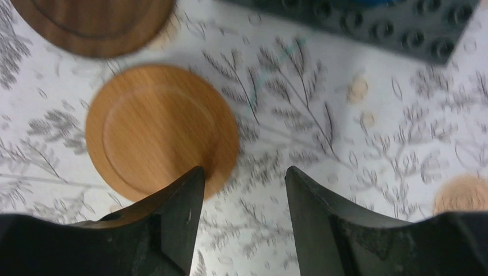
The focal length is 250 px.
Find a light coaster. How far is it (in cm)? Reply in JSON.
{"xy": [161, 129], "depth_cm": 14.4}
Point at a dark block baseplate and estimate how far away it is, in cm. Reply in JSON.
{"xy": [374, 23], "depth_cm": 12.2}
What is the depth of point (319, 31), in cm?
13.1
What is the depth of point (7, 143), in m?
0.15
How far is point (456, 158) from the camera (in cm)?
15.2
